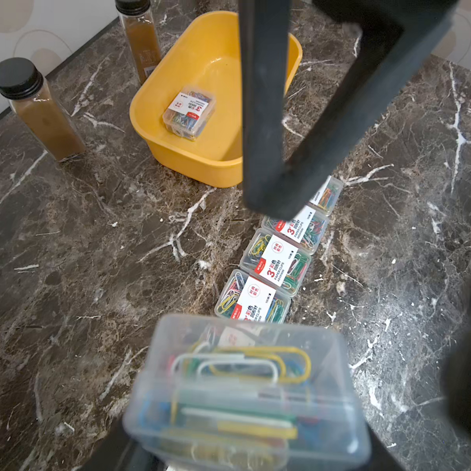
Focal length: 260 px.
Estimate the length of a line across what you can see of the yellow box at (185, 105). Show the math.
True size ≈ 19.8 cm
Endpoints: (185, 31), (186, 175)
Size in the image = √((186 - 185)² + (175 - 31)²) = 144 px
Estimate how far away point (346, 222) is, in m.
0.342
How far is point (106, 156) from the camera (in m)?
0.363
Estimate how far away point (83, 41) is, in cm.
47.2
